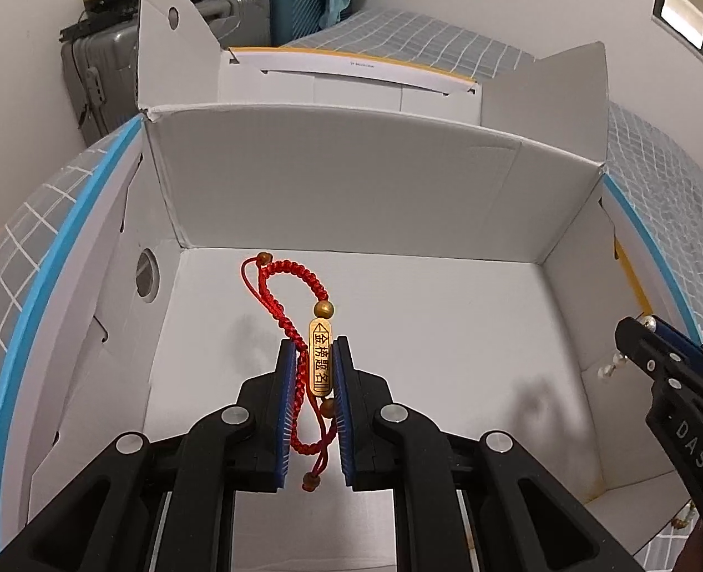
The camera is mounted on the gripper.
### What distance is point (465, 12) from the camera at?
Roughly 32.0 inches.

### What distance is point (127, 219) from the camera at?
Roughly 5.9 inches.

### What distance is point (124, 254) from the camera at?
Roughly 5.9 inches.

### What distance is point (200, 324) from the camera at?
Roughly 8.3 inches.

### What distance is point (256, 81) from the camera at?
Roughly 13.5 inches.

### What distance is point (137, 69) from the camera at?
Roughly 5.4 inches.

